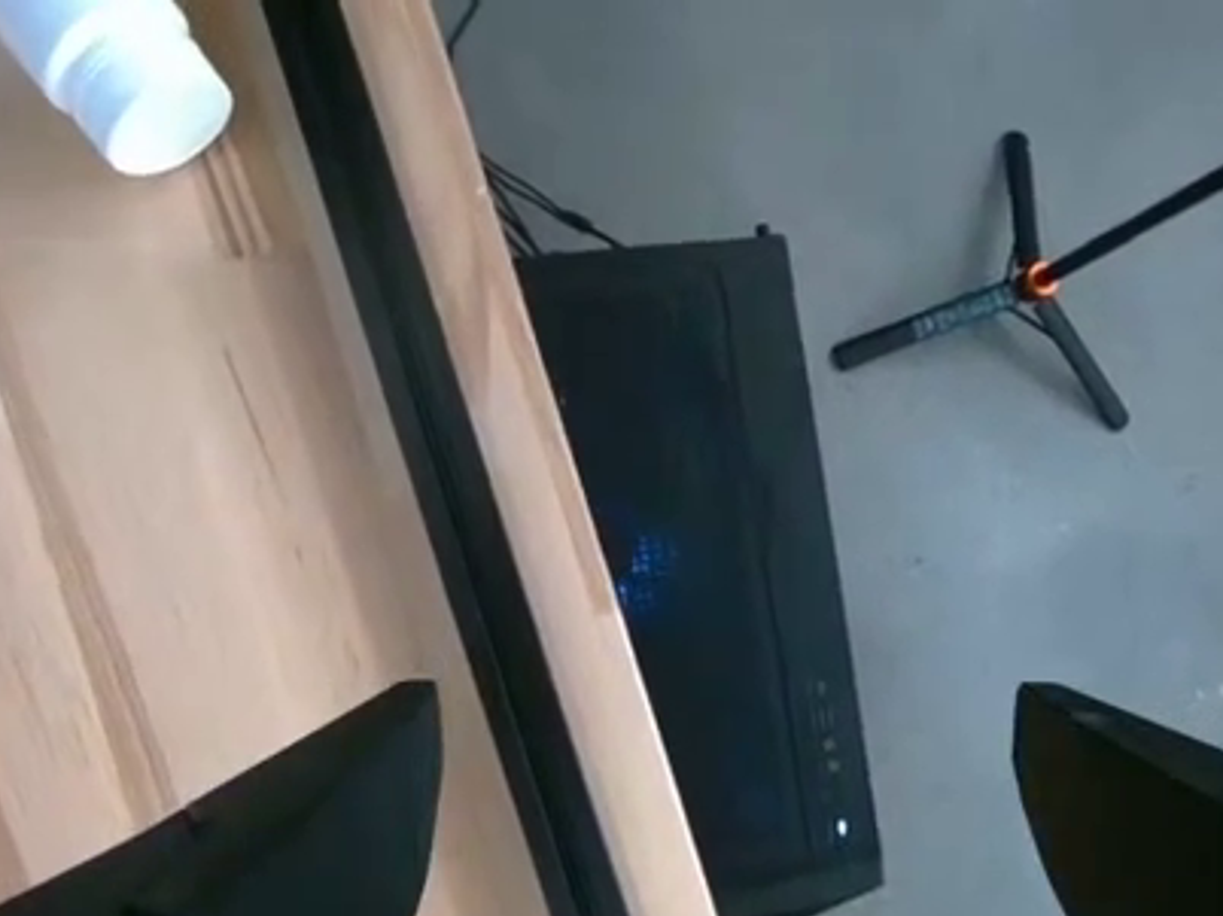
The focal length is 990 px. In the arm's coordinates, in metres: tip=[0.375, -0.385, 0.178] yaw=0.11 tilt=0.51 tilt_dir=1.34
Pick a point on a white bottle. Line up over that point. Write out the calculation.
White bottle: pixel (117, 62)
Where the gripper would land: (574, 688)
Offset right in the picture ~ -0.118 m
Offset up in the picture ~ 0.151 m
Picture right, in the arm's axes = (cos(yaw), sin(yaw)) = (cos(0.11), sin(0.11)) = (0.994, 0.110)
Picture up, in the arm's axes = (-sin(yaw), cos(yaw)) = (-0.110, 0.994)
Move = offset right * picture right + offset up * picture up = -0.118 * (0.994, 0.110) + 0.151 * (-0.110, 0.994) = (-0.134, 0.137) m
Goal = tip + move = (0.375, -0.385) + (-0.134, 0.137) = (0.241, -0.248) m
Length of the move = sqrt((-0.134)**2 + 0.137**2) = 0.192 m
Lined up already (within 0.02 m)? 0.192 >= 0.02, so no
